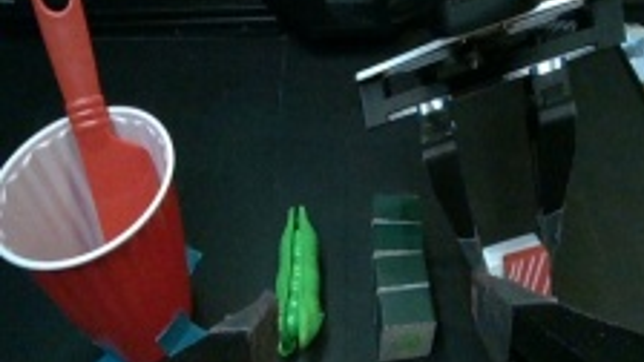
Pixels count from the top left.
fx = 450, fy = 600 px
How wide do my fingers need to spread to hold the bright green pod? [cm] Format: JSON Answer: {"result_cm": 3.3}
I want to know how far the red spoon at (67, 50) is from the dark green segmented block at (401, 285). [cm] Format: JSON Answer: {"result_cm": 23.4}
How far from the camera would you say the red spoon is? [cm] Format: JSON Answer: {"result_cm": 26.5}
